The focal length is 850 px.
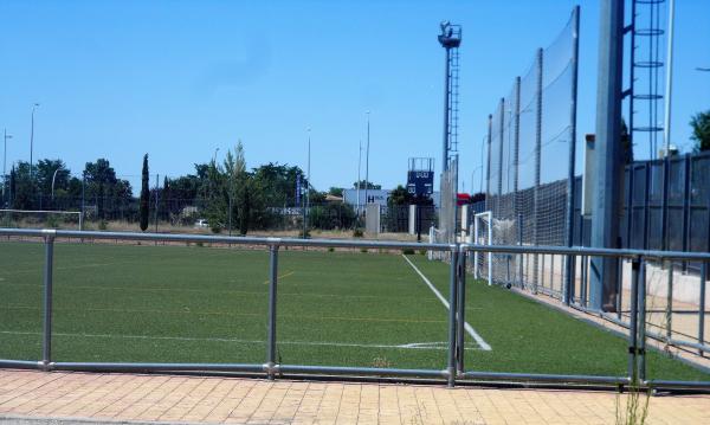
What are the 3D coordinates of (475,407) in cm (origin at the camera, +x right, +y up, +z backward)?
(117, -191, -828)

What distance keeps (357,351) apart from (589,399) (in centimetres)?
344

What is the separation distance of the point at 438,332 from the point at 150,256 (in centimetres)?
1204

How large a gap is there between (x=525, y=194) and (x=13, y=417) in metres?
19.9

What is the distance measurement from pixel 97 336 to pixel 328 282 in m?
6.62

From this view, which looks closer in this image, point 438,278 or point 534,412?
point 534,412

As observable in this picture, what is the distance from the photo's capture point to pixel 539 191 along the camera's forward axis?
23.6 metres

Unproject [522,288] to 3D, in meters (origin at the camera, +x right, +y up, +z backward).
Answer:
(4.83, -2.18, -24.44)

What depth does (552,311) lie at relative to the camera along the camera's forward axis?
17969 millimetres

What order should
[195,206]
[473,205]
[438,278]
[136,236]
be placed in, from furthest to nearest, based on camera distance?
[195,206] > [473,205] > [438,278] > [136,236]

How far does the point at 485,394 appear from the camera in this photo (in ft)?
29.2

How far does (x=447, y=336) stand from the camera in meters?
9.97

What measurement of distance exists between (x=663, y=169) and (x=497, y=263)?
257 inches

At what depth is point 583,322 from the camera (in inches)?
619

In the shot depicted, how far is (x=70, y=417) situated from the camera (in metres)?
7.48

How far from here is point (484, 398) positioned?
8.73 metres

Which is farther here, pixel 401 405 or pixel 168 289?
pixel 168 289

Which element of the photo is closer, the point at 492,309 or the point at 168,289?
the point at 168,289

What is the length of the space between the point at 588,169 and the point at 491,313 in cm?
506

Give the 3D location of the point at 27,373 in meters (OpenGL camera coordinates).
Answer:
(-3.64, -1.79, -9.44)

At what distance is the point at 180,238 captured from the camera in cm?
922

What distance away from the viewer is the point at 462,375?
9.17 metres

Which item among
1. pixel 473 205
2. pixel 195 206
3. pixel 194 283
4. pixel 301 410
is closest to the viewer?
pixel 301 410
